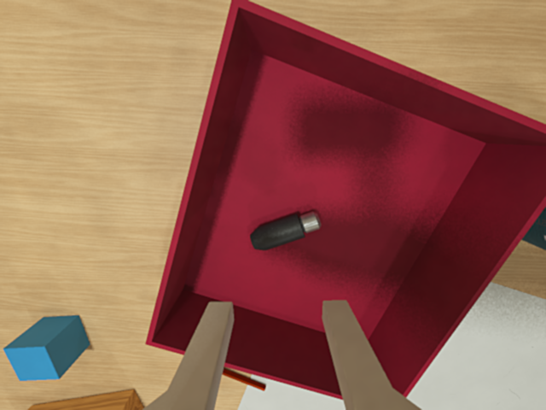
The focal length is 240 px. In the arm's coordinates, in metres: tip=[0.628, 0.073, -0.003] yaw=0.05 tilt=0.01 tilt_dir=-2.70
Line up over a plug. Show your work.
Plug: at (284, 231)
Where the gripper would land: (277, 229)
Gap right in the image ≈ 0.005 m
Gap up in the image ≈ -0.001 m
Image right, in the arm's axes = (cos(yaw), sin(yaw)) = (cos(0.05), sin(0.05)) = (0.999, 0.050)
Image up, in the arm's axes = (-sin(yaw), cos(yaw)) = (-0.050, 0.999)
Move = gap right * image right + gap up * image up = 0.005 * (0.999, 0.050) + (-0.001) * (-0.050, 0.999) = (0.005, -0.001) m
Goal = tip + move = (0.628, 0.073) + (0.005, -0.001) = (0.633, 0.072) m
Distance to move = sqrt(0.005^2 + (-0.001)^2) = 0.005 m
Lined up before moving (within 0.02 m)? 0.005 < 0.02, so yes
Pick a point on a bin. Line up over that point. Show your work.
Bin: at (375, 189)
Where the gripper would land: (277, 229)
Gap right in the image ≈ 0.074 m
Gap up in the image ≈ 0.024 m
Image right, in the arm's axes = (cos(yaw), sin(yaw)) = (cos(0.05), sin(0.05)) = (0.999, 0.050)
Image up, in the arm's axes = (-sin(yaw), cos(yaw)) = (-0.050, 0.999)
Move = gap right * image right + gap up * image up = 0.074 * (0.999, 0.050) + 0.024 * (-0.050, 0.999) = (0.073, 0.028) m
Goal = tip + move = (0.628, 0.073) + (0.073, 0.028) = (0.701, 0.101) m
Distance to move = sqrt(0.073^2 + 0.028^2) = 0.078 m
Lined up before moving (within 0.02 m)? 0.078 >= 0.02, so no
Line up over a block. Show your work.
Block: at (48, 348)
Where the gripper would land: (277, 229)
Gap right in the image ≈ -0.185 m
Gap up in the image ≈ -0.096 m
Image right, in the arm's axes = (cos(yaw), sin(yaw)) = (cos(0.05), sin(0.05)) = (0.999, 0.050)
Image up, in the arm's axes = (-sin(yaw), cos(yaw)) = (-0.050, 0.999)
Move = gap right * image right + gap up * image up = -0.185 * (0.999, 0.050) + (-0.096) * (-0.050, 0.999) = (-0.180, -0.105) m
Goal = tip + move = (0.628, 0.073) + (-0.180, -0.105) = (0.448, -0.032) m
Distance to move = sqrt((-0.180)^2 + (-0.105)^2) = 0.208 m
Lined up before moving (within 0.02 m)? 0.208 >= 0.02, so no
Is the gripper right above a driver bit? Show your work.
Driver bit: at (244, 379)
Where the gripper would land: (277, 229)
Gap right in the image ≈ -0.034 m
Gap up in the image ≈ -0.166 m
Image right, in the arm's axes = (cos(yaw), sin(yaw)) = (cos(0.05), sin(0.05)) = (0.999, 0.050)
Image up, in the arm's axes = (-sin(yaw), cos(yaw)) = (-0.050, 0.999)
Move = gap right * image right + gap up * image up = -0.034 * (0.999, 0.050) + (-0.166) * (-0.050, 0.999) = (-0.026, -0.168) m
Goal = tip + move = (0.628, 0.073) + (-0.026, -0.168) = (0.602, -0.095) m
Distance to move = sqrt((-0.026)^2 + (-0.168)^2) = 0.170 m
Lined up (within 0.02 m)? 0.170 >= 0.02, so no
